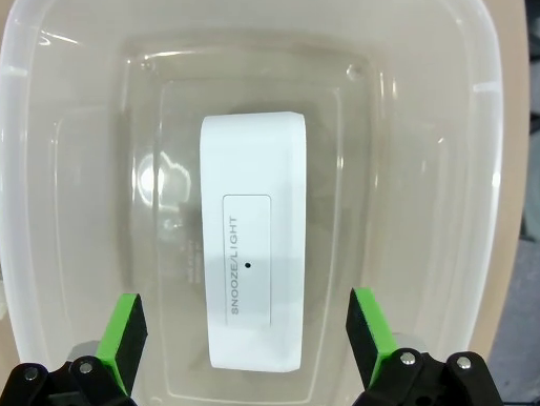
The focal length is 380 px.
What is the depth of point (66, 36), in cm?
16.2
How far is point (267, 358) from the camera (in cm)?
18.1
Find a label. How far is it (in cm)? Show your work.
Position in the image: (246, 212)
Edge pixels: (225, 261), (270, 261)
Apparent size = 270 - 225 = 45 px
Actual size ≈ 2.1 cm
Distance = focal length * actual size / apparent size = 380 * 2.1 / 45 = 17.7 cm
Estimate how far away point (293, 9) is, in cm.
17.3
